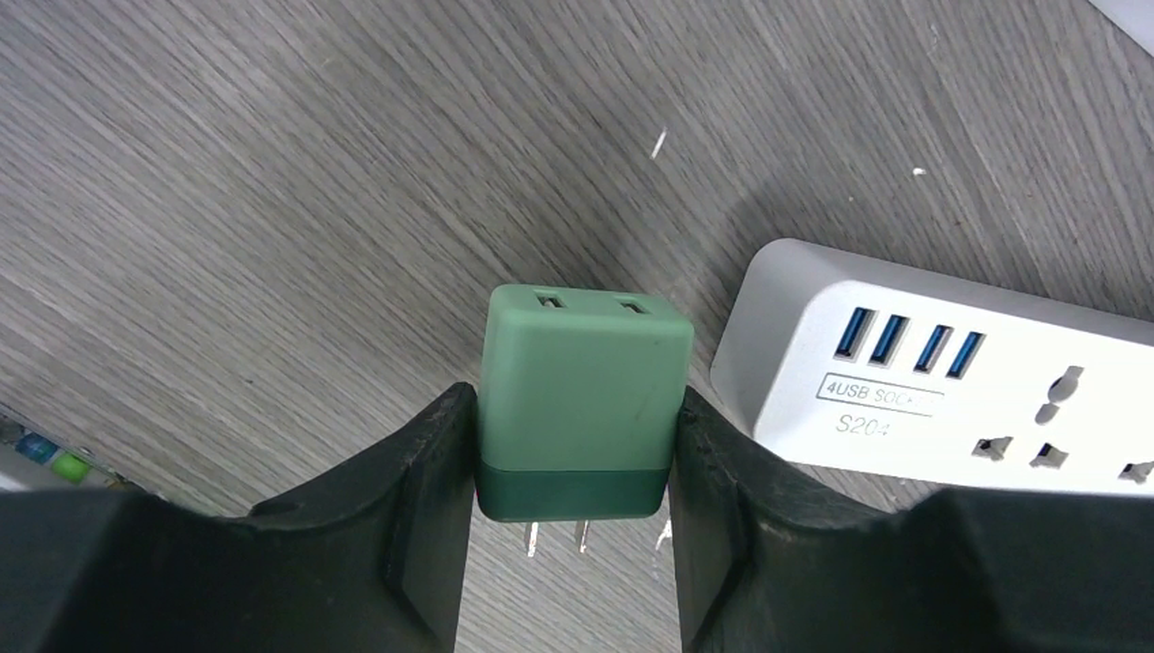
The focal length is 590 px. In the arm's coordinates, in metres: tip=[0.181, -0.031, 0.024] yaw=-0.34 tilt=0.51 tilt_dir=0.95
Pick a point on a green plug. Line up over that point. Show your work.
Green plug: pixel (583, 369)
Where the gripper would land: (566, 400)
Offset right in the picture ≈ -0.001 m
Offset up in the picture ≈ 0.024 m
Picture right, in the arm's axes = (cos(yaw), sin(yaw)) = (cos(-0.34), sin(-0.34)) = (0.943, -0.333)
Picture up, in the arm's axes = (-sin(yaw), cos(yaw)) = (0.333, 0.943)
Move = offset right × picture right + offset up × picture up = -0.001 × (0.943, -0.333) + 0.024 × (0.333, 0.943) = (0.007, 0.023) m
Goal = tip + move = (0.181, -0.031) + (0.007, 0.023) = (0.188, -0.008) m
Length of the move = √(0.007² + 0.023²) = 0.024 m
Lined up before moving (within 0.02 m)? 0.024 ≥ 0.02, so no
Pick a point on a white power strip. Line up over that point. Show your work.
White power strip: pixel (941, 410)
Where the gripper would land: (566, 400)
Offset right in the picture ≈ 0.090 m
Offset up in the picture ≈ 0.000 m
Picture right, in the arm's axes = (cos(yaw), sin(yaw)) = (cos(-0.34), sin(-0.34)) = (0.943, -0.333)
Picture up, in the arm's axes = (-sin(yaw), cos(yaw)) = (0.333, 0.943)
Move = offset right × picture right + offset up × picture up = 0.090 × (0.943, -0.333) + 0.000 × (0.333, 0.943) = (0.085, -0.030) m
Goal = tip + move = (0.181, -0.031) + (0.085, -0.030) = (0.266, -0.061) m
Length of the move = √(0.085² + (-0.030)²) = 0.090 m
Lined up before moving (within 0.02 m)? 0.090 ≥ 0.02, so no
